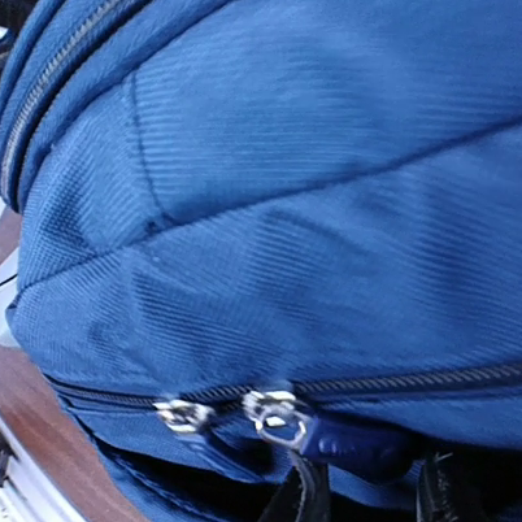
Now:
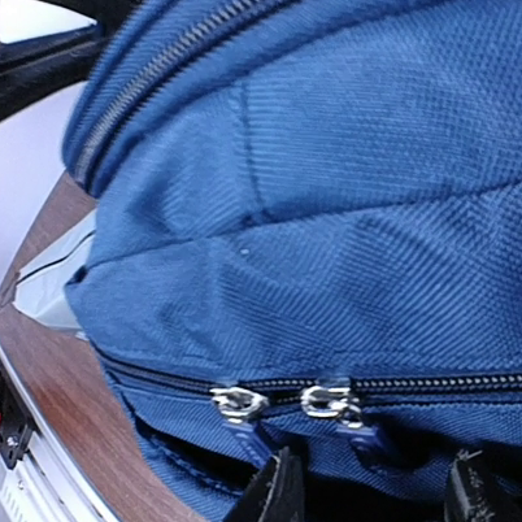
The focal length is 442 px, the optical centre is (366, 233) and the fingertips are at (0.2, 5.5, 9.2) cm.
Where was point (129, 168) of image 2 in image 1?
[39, 183]
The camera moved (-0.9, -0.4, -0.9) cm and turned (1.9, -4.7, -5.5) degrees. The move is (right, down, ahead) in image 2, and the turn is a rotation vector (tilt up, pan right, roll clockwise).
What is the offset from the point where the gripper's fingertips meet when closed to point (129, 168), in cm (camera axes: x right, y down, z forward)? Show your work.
Same point in image 1: (39, 183)
Lens distortion: too large to triangulate
Depth by eye ≈ 9.4 cm
Right of the camera ≈ -5.7 cm
Down from the camera ≈ -1.6 cm
Offset = (right, down, depth) - fingertips = (-5.7, -1.6, 9.4) - (0.2, 5.5, 9.2) = (-5.9, -7.1, 0.2) cm
Between the fingers? no
